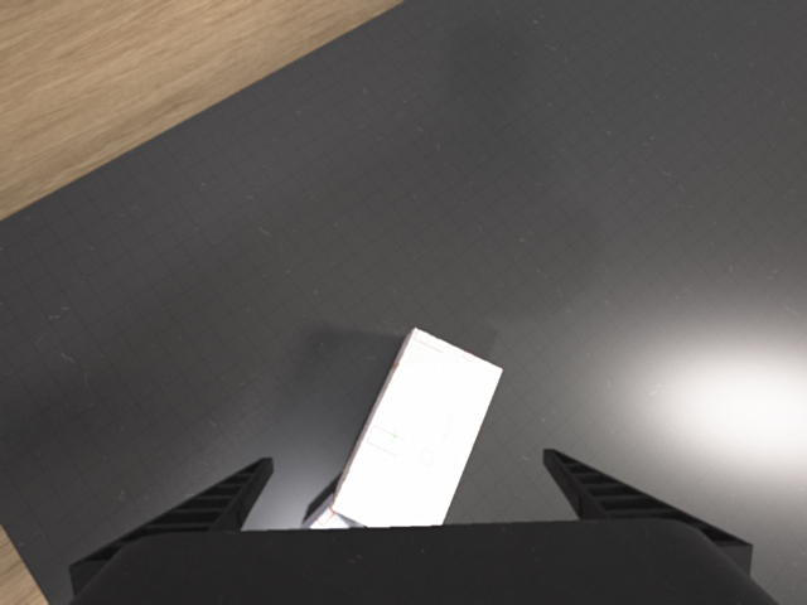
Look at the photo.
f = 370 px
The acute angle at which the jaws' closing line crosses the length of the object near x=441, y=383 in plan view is 63 deg.
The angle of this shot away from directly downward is 13 deg.
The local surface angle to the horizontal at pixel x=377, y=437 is 0 deg.
